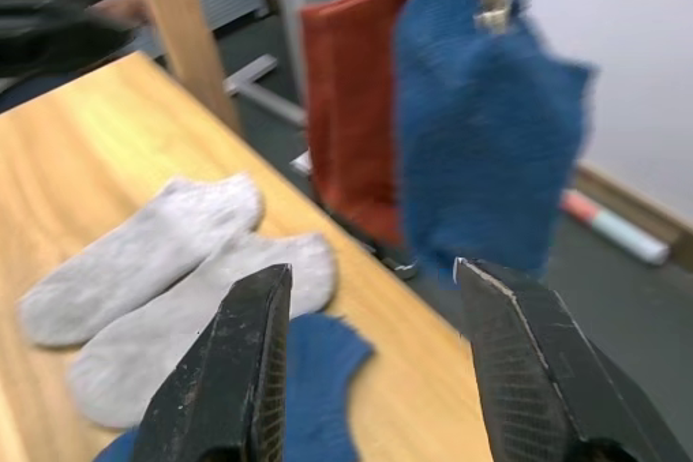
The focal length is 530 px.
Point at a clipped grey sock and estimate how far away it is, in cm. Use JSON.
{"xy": [128, 266], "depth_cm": 38.3}
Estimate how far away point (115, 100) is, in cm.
55.4
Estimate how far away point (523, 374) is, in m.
0.07
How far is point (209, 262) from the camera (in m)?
0.38
